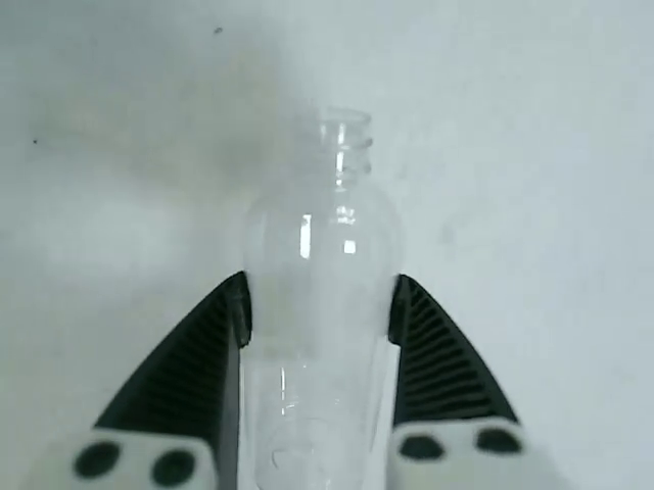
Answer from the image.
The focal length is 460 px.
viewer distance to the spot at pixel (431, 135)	15.5 centimetres.
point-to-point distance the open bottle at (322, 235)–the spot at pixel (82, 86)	8.5 centimetres.
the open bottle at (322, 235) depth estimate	15.3 centimetres.
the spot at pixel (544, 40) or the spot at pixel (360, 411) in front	The spot at pixel (544, 40).
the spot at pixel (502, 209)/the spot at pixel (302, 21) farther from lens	The spot at pixel (502, 209).
